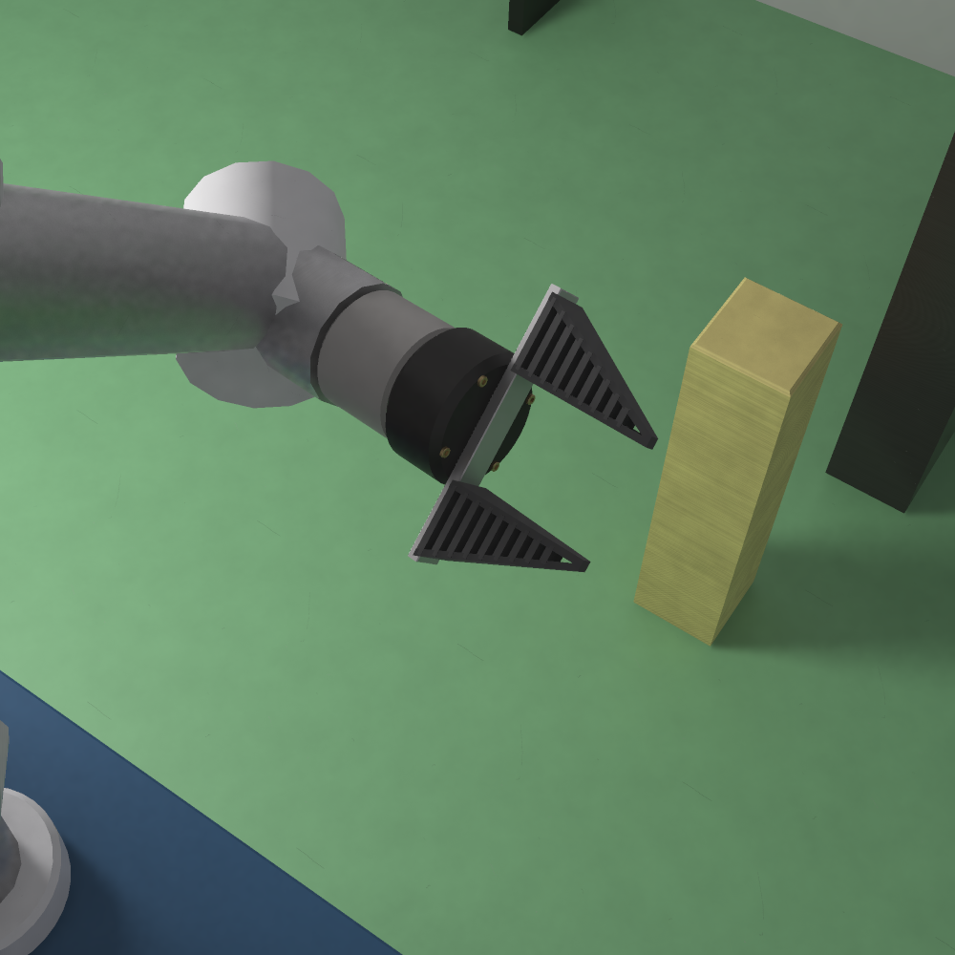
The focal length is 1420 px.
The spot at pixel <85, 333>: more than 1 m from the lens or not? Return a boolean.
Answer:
false
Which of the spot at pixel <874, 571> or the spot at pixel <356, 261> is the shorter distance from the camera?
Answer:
the spot at pixel <874, 571>
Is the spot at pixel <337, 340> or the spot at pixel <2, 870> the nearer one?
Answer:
the spot at pixel <337, 340>
